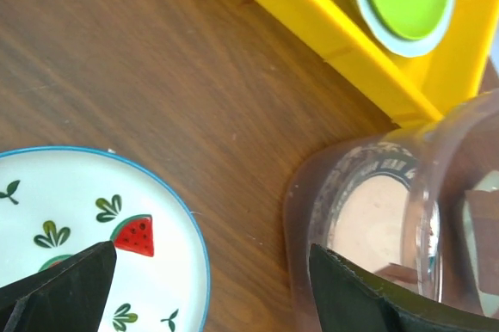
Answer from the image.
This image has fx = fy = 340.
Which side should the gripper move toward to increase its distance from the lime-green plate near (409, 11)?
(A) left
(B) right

A

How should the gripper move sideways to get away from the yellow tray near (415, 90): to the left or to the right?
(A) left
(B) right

A

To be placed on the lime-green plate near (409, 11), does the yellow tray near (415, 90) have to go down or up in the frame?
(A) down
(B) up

B

